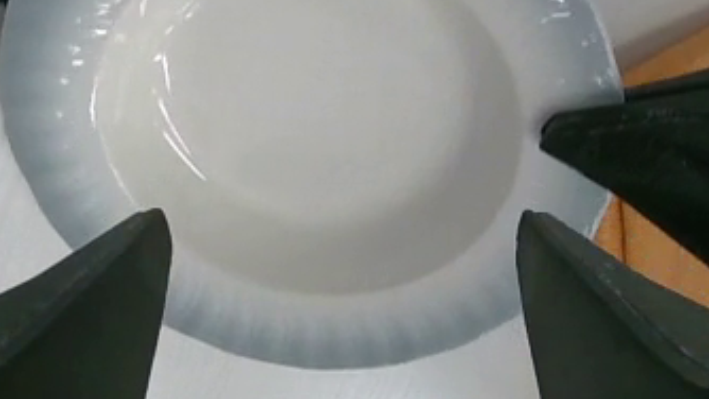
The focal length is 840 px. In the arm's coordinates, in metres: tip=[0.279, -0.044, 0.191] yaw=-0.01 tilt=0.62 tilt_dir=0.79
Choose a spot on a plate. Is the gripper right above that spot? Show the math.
Plate: at (302, 90)
Spot straight below the gripper: (133, 16)
Error right in the image ≈ 0.057 m
Error up in the image ≈ -0.036 m
Image right, in the arm's axes = (cos(yaw), sin(yaw)) = (cos(-0.01), sin(-0.01)) = (1.000, -0.010)
Image up, in the arm's axes = (-sin(yaw), cos(yaw)) = (0.010, 1.000)
Move = error right × image right + error up × image up = 0.057 × (1.000, -0.010) + (-0.036) × (0.010, 1.000) = (0.057, -0.037) m
Goal = tip + move = (0.279, -0.044) + (0.057, -0.037) = (0.336, -0.081) m
Distance to move = √(0.057² + (-0.037)²) = 0.068 m
Lined up (within 0.02 m)? 0.068 ≥ 0.02, so no
